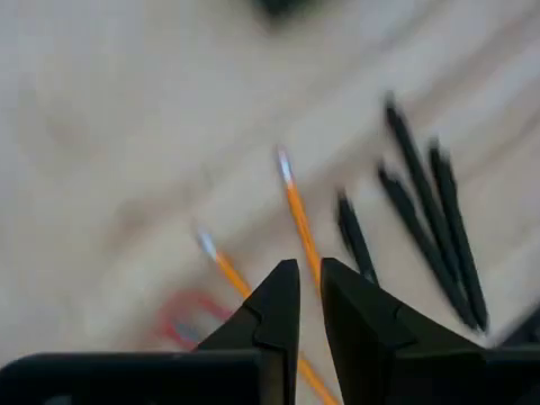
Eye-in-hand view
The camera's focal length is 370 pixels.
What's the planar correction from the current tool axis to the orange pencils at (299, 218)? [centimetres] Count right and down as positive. 0.8, 4.0
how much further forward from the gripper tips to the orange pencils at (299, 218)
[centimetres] 14.0
